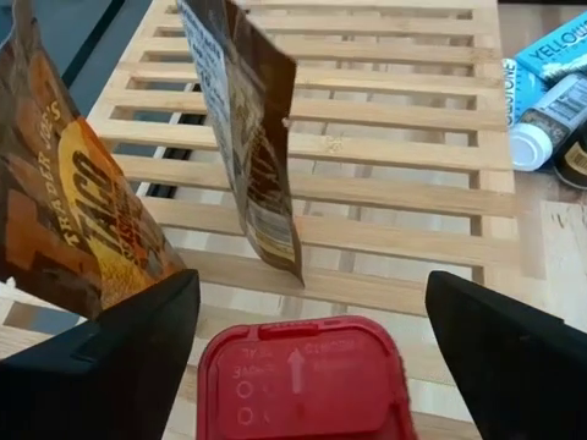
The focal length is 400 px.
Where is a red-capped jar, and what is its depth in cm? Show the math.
Location: (301, 375)
Opposite edges: (197, 377), (405, 377)
Size in the image = 405 − 197 = 208 px
Real size ≈ 4.5 cm
Distance from the camera = focal length × real size / size in the image = 400 × 4.5 / 208 = 8.7 cm
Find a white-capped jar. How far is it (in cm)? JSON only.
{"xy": [546, 122], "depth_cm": 35.4}
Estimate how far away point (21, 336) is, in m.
0.192
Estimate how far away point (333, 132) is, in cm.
23.7
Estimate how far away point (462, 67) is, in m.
0.243
